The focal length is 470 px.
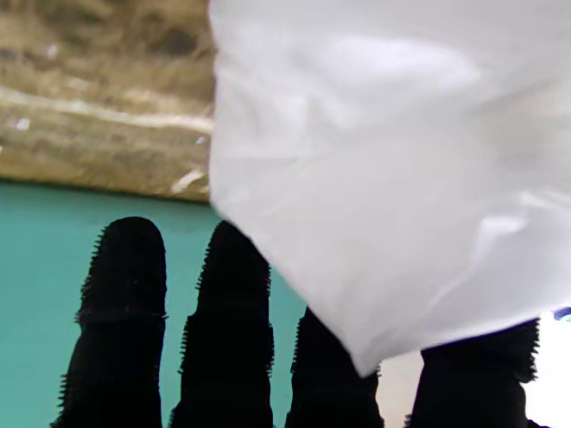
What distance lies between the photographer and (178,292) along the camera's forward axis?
238 mm

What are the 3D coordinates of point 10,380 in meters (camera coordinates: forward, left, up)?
(0.196, 0.110, -0.067)

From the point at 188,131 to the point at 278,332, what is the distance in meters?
0.142

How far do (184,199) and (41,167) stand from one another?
0.070 metres

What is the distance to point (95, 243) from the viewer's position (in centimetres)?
22.3

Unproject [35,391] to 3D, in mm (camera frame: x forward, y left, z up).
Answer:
(198, 101, -73)

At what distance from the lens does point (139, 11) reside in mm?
95

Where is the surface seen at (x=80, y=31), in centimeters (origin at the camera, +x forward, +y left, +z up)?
(10.3, 4.2, 3.7)

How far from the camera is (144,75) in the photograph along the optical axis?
0.395ft

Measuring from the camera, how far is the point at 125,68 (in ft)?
0.386

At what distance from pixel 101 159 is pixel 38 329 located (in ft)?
0.257

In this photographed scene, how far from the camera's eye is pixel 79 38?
105mm

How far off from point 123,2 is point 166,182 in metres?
0.138

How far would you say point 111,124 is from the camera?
153 millimetres

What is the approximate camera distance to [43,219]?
0.216 metres

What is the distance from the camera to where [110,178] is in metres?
0.215
